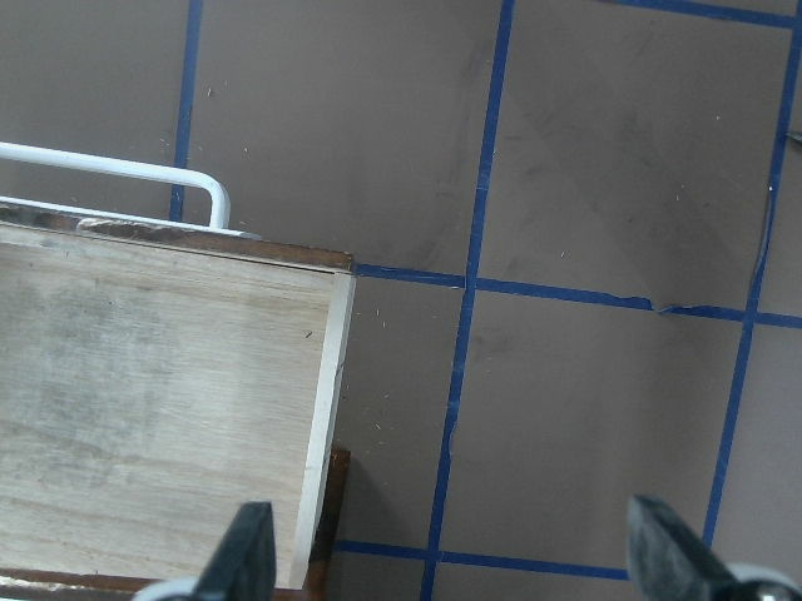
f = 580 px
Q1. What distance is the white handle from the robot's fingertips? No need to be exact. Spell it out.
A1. twelve inches

